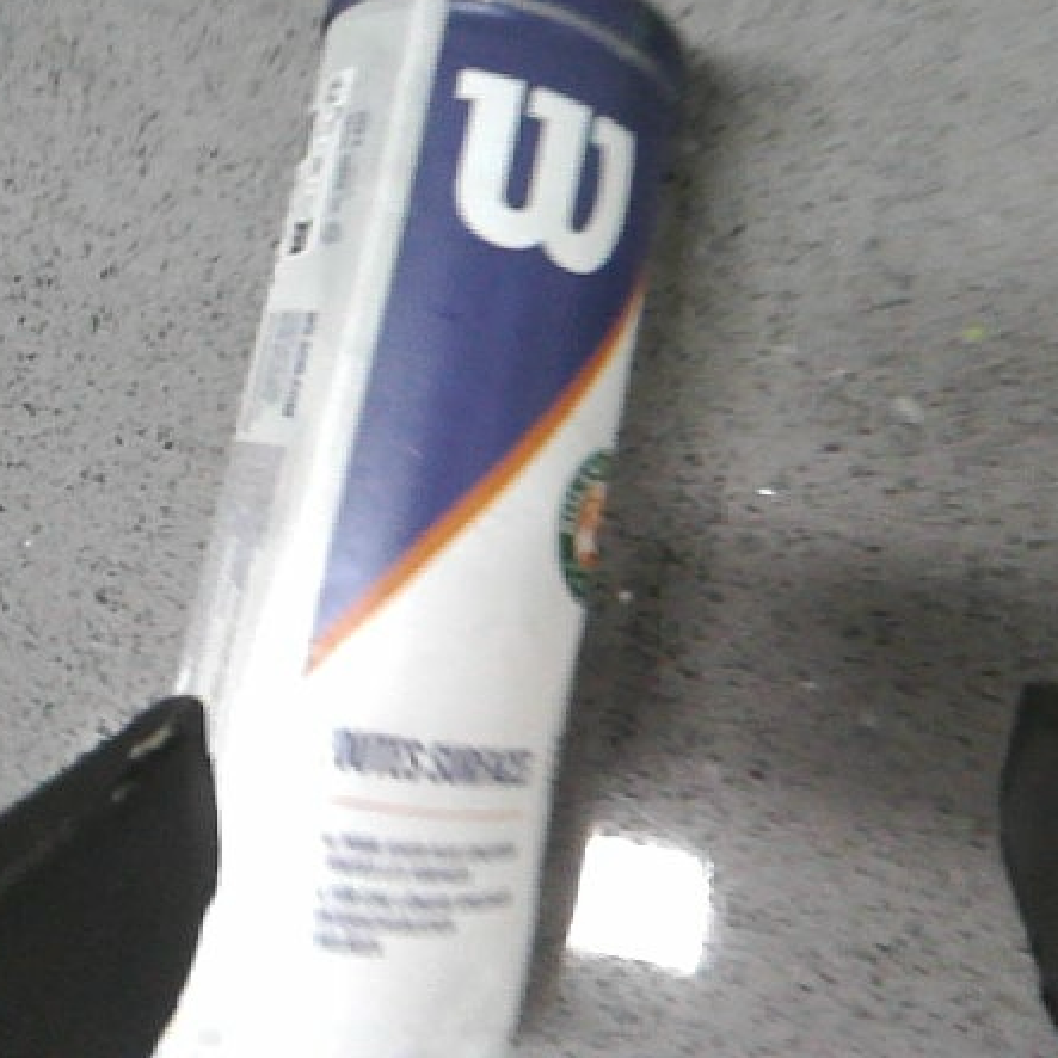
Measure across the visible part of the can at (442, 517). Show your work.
Physical span ≈ 6.8 cm
Edges: (229, 480), (596, 545)
Span in pixels = sqrt((596 - 229)^2 + (545 - 480)^2) = 373 px
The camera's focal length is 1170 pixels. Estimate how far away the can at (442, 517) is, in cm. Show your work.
Depth = focal length * physical span / span in pixels = 1170 * 6.8 / 373 = 21.3 cm
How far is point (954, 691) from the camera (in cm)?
25.5
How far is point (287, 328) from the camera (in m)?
0.214
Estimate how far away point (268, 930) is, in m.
0.190
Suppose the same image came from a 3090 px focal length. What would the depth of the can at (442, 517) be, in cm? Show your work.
Depth = focal length * physical span / span in pixels = 3090 * 6.8 / 373 = 56.3 cm
